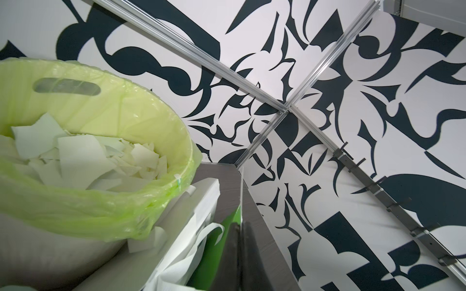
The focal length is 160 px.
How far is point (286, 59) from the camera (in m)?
0.66
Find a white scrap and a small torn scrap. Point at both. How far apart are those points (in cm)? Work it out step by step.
White scrap: at (85, 163), depth ≈ 28.2 cm
Small torn scrap: at (62, 159), depth ≈ 26.6 cm
Difference across the image ≈ 2.3 cm
Depth difference = 28.2 - 26.6 = 1.6 cm
Total distance = sqrt(difference across the image^2 + depth difference^2) = sqrt(2.3^2 + 1.6^2) = 2.8 cm
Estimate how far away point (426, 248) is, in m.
0.49
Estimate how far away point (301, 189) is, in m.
0.77
